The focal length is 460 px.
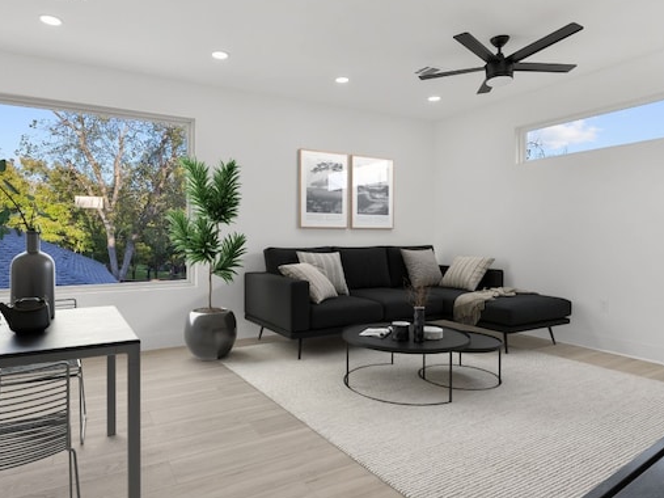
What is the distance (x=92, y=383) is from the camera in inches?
128

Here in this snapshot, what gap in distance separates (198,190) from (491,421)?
2852 millimetres

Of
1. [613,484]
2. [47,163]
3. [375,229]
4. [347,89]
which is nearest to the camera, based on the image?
[613,484]

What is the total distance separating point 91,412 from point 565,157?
15.4ft

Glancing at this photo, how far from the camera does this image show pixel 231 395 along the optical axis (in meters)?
3.10

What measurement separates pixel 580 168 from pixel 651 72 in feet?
3.13

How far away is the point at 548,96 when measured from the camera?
4.84m

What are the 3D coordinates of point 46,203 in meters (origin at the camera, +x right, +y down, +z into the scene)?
(-2.50, -0.39, 3.89)

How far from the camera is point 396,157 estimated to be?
5878 millimetres

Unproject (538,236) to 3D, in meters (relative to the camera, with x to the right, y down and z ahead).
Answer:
(2.17, -0.13, 4.99)

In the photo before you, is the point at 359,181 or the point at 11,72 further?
the point at 359,181

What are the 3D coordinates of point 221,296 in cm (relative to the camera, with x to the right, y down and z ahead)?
(-113, 49, 465)

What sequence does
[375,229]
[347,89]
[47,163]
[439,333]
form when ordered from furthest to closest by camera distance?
1. [375,229]
2. [347,89]
3. [47,163]
4. [439,333]

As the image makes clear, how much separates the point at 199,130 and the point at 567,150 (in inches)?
146

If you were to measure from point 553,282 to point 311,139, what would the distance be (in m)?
2.97

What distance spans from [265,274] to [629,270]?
3.28m

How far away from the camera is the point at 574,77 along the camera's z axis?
4.57 meters

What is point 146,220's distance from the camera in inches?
172

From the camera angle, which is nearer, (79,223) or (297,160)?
(79,223)

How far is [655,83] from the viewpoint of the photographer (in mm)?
4026

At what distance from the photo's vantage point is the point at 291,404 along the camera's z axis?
9.65 feet

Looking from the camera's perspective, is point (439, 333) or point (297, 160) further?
point (297, 160)

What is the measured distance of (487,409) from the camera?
9.54ft
